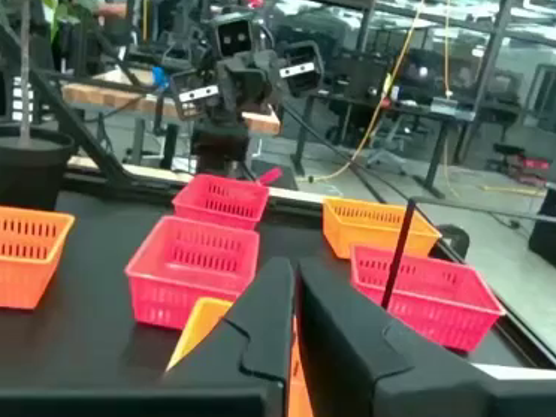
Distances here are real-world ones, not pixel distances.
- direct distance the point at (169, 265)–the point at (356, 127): 391 centimetres
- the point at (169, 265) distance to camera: 56 centimetres
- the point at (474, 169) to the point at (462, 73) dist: 88 centimetres
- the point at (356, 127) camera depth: 430 centimetres
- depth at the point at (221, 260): 57 centimetres
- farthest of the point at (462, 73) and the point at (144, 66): the point at (462, 73)
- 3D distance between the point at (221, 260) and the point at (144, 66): 207 centimetres
